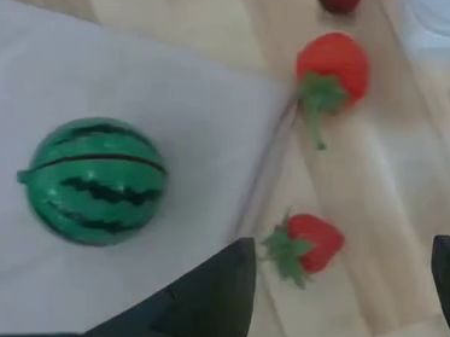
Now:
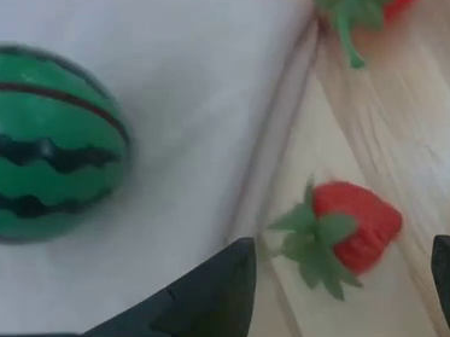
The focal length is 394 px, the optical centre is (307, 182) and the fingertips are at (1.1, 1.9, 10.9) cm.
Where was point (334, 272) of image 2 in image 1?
[299, 272]
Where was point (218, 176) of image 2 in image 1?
[227, 207]
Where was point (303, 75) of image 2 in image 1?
[285, 135]
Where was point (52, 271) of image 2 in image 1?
[117, 261]
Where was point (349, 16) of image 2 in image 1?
[318, 107]
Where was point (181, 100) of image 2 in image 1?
[201, 151]
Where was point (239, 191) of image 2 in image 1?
[240, 218]
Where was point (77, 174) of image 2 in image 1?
[143, 206]
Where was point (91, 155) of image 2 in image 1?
[150, 194]
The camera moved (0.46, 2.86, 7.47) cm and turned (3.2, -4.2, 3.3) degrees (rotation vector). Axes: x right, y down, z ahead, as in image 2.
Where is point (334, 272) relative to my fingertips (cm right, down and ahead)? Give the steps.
Same point in image 1: (299, 272)
Lens distortion: small
With the camera's turn undone = (299, 272) rotated by (-3.2, 4.2, -3.3) degrees = (334, 295)
Disparity in y = 295 - 272 = 23 px
Pixels from centre = 295 - 182 = 113 px
Depth = (focal length · move down - pixels from centre · move ahead) / disparity = (394 · 2.86 - 113 · 7.47) / 23 = (1126.84 - 844.11) / 23 = 282.73 / 23 = 12.3 cm
Right of the camera = (x - centre x) · depth / focal length = (334 - 307) · 12.3 / 394 = 0.8 cm
Down from the camera = (y - centre y) · depth / focal length = (272 - 182) · 12.3 / 394 = 2.8 cm
Offset = (right, down, depth) - fingertips = (0.8, 2.8, 12.3) - (1.1, 1.9, 10.9) = (-0.3, 0.9, 1.4) cm
Between the fingers? maybe
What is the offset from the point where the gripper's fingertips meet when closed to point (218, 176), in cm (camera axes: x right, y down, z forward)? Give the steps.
Same point in image 1: (227, 207)
Lens distortion: small
With the camera's turn undone = (227, 207) rotated by (-3.2, 4.2, -3.3) degrees = (259, 232)
Disparity in y = 232 - 176 = 56 px
Pixels from centre = 232 - 182 = 50 px
Depth = (focal length · move down - pixels from centre · move ahead) / disparity = (394 · 2.86 - 50 · 7.47) / 56 = (1126.84 - 373.5) / 56 = 753.34 / 56 = 13.5 cm
Right of the camera = (x - centre x) · depth / focal length = (218 - 307) · 13.5 / 394 = -3.0 cm
Down from the camera = (y - centre y) · depth / focal length = (176 - 182) · 13.5 / 394 = -0.2 cm
Offset = (right, down, depth) - fingertips = (-3.0, -0.2, 13.5) - (1.1, 1.9, 10.9) = (-4.1, -2.1, 2.6) cm
Between the fingers? no
